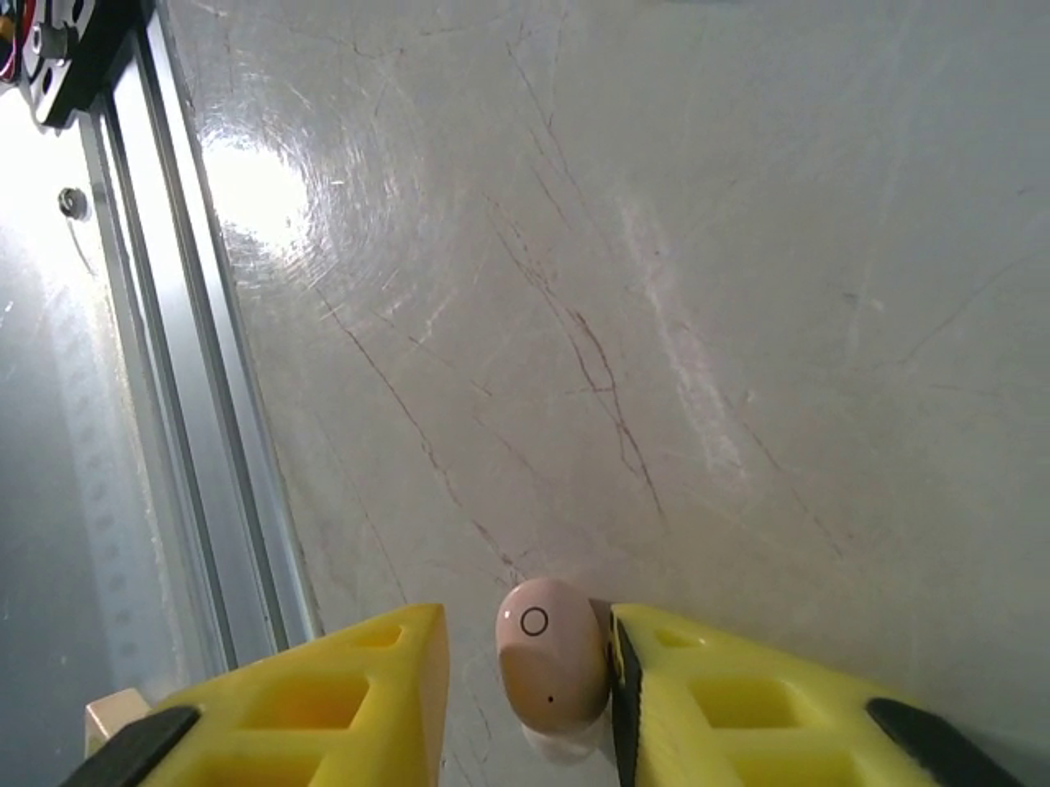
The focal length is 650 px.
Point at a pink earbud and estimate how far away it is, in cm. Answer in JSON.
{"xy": [548, 632], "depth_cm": 9.0}
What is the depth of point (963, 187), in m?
0.066
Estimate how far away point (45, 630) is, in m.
0.276
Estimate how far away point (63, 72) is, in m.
0.207
